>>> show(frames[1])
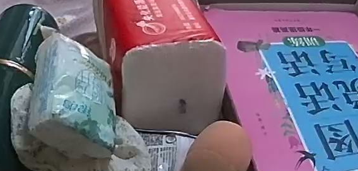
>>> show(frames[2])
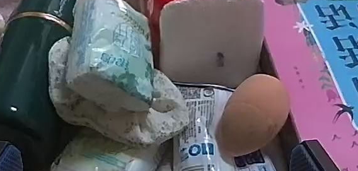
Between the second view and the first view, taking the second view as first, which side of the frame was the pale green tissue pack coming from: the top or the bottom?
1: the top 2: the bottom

1

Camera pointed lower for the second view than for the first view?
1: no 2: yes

2

